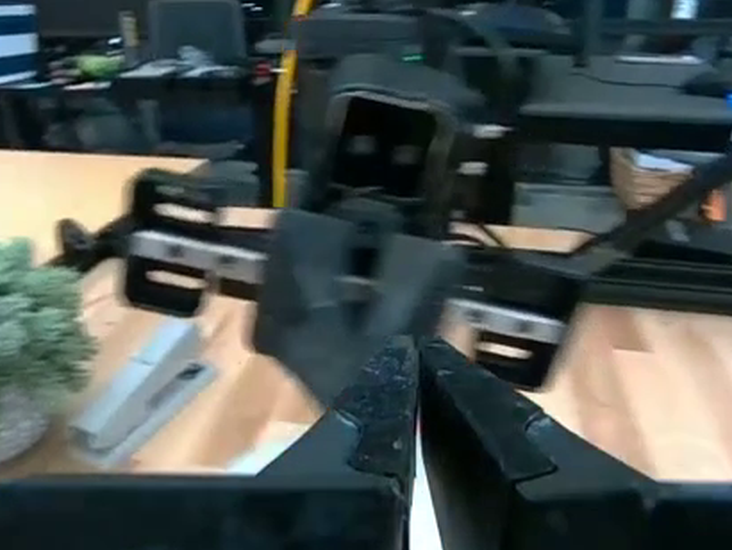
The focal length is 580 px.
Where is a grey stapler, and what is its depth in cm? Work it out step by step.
Position in the image: (165, 375)
Opposite edges: (87, 461), (200, 337)
Size in the image = √((200 - 87)² + (461 - 337)²) = 168 px
True size ≈ 11.4 cm
Distance = focal length · true size / size in the image = 580 · 11.4 / 168 = 39.4 cm
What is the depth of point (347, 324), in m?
0.177
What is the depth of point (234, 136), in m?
2.201
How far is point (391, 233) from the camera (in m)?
0.211
